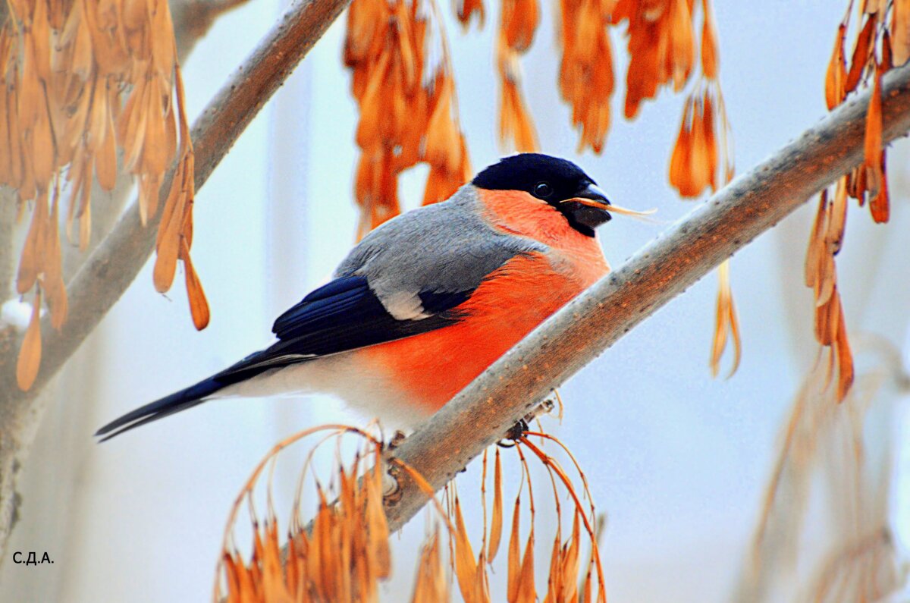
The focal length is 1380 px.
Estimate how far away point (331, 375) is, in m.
0.360
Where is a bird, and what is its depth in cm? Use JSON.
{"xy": [427, 299], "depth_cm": 35.5}
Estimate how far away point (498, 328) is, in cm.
34.9
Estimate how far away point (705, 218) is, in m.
0.281
